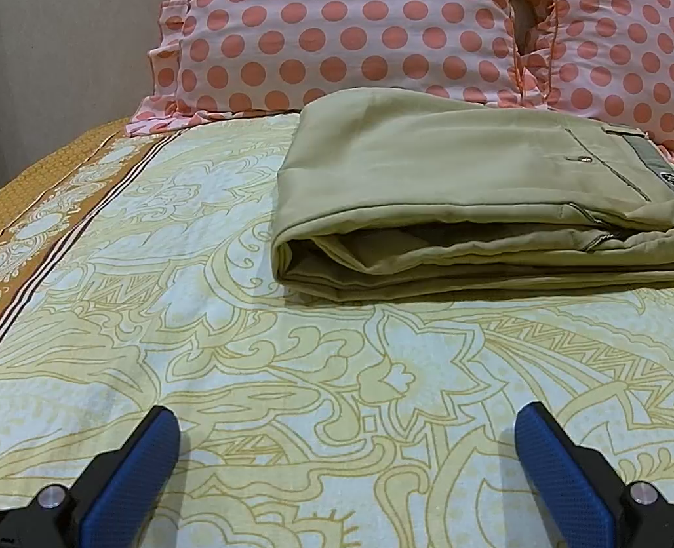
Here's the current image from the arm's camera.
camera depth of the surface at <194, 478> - 0.100 m.
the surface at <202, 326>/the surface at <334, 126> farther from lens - The surface at <334, 126>.
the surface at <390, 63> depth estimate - 0.398 m.
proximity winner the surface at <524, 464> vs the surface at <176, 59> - The surface at <524, 464>.
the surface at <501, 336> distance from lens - 0.144 m.
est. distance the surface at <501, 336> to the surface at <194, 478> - 0.119 m.
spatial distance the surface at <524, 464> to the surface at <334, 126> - 0.245 m.
